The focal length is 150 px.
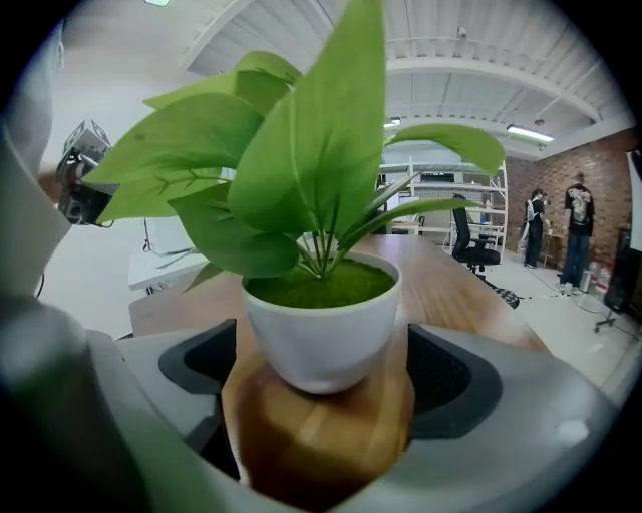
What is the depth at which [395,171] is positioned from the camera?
2831 mm

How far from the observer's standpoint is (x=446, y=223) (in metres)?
3.417

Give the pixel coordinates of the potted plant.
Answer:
(318,330)
